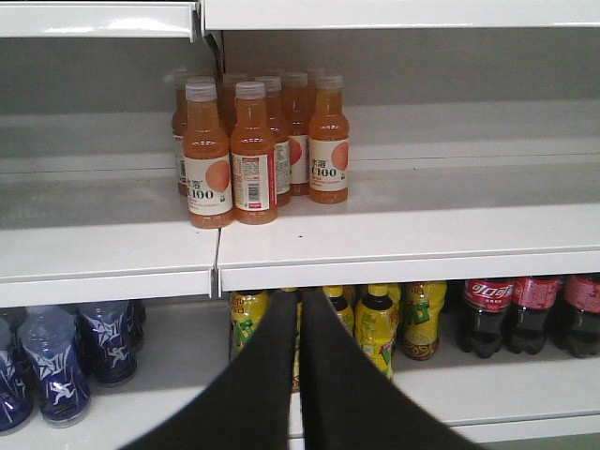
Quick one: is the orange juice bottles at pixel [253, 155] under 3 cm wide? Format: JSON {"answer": false}
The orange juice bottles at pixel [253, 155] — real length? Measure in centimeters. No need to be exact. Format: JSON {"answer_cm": 20}
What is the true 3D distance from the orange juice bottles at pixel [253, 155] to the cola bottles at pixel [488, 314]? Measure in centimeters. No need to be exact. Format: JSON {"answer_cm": 49}
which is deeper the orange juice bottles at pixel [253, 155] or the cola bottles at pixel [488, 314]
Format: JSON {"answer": "cola bottles"}
